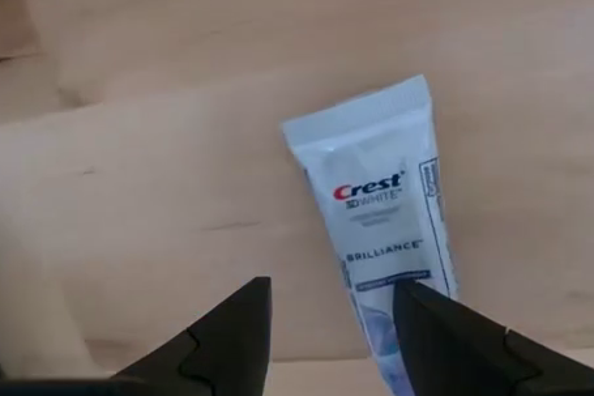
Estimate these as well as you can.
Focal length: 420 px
Does the white toothpaste tube seen at <379, 222> lie left or right of the jaws?
Answer:
right
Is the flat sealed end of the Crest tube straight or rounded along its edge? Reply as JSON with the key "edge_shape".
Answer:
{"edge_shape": "straight"}
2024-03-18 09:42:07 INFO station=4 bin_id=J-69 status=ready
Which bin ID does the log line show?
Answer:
The log line shows bin ID J-69.
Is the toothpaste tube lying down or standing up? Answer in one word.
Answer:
Lying
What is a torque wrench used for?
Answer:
A torque wrench is used to tighten a bolt or nut to a chosen torque.
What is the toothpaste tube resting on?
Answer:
The toothpaste tube is resting on a light wooden surface.
Depth estimate for the white toothpaste tube seen at <379, 222>, please. (in meters) Number only.
Answer:
0.108
